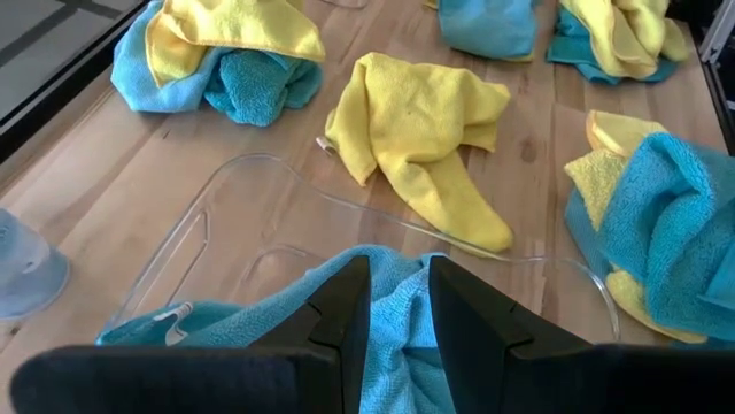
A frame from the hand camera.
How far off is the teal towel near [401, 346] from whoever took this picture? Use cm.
about 23.8 centimetres
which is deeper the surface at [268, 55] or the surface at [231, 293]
the surface at [268, 55]
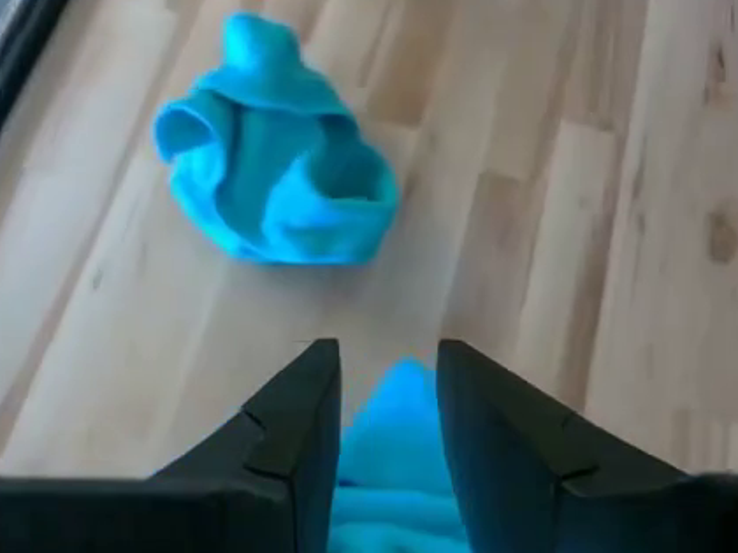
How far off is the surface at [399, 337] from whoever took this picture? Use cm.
about 33.8 centimetres
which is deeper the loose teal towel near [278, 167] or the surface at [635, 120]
the surface at [635, 120]
